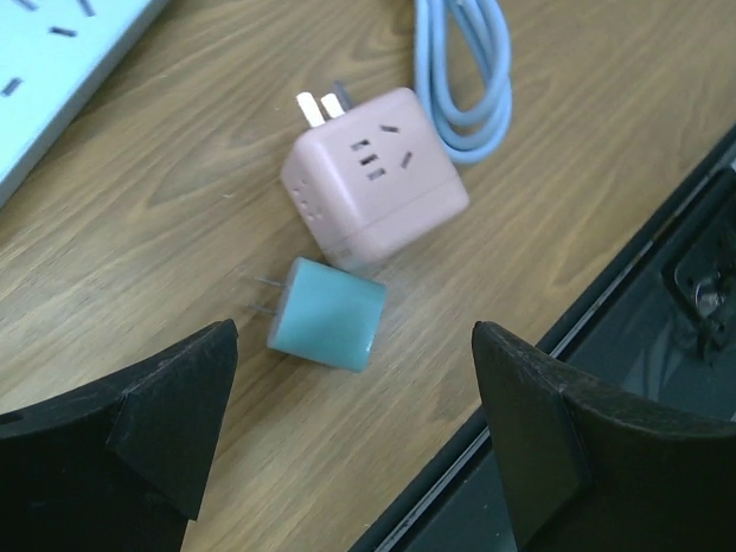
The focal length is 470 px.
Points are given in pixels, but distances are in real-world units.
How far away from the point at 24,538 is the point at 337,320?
0.142 meters

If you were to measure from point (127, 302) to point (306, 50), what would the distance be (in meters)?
0.149

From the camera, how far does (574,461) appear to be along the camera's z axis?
7.7 cm

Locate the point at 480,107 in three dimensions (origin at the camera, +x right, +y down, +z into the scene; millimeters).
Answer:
(54, -80, 219)

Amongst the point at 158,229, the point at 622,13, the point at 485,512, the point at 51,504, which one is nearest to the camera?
the point at 51,504

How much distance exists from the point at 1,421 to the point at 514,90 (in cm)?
28.0

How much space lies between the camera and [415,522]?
0.770 ft

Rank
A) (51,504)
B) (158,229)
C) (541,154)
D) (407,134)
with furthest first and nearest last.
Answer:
(541,154) → (158,229) → (407,134) → (51,504)

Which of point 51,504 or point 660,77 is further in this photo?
point 660,77

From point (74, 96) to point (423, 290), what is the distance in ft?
0.571

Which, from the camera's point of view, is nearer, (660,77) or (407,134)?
(407,134)

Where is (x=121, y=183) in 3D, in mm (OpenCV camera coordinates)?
(-107, -40, 202)

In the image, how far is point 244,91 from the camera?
0.728ft

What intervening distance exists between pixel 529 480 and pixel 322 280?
0.405 feet

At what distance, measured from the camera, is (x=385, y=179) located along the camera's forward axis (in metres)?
0.180

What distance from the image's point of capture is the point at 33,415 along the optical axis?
0.077m

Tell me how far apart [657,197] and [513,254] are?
0.123 m

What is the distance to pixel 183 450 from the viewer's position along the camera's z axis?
0.110m

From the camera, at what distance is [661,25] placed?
31.8cm

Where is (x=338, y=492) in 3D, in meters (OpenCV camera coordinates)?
(-0.014, 0.104, 0.222)

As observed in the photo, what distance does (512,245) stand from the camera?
0.868 ft

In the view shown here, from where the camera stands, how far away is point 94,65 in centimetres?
17.6

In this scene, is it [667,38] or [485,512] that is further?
[667,38]
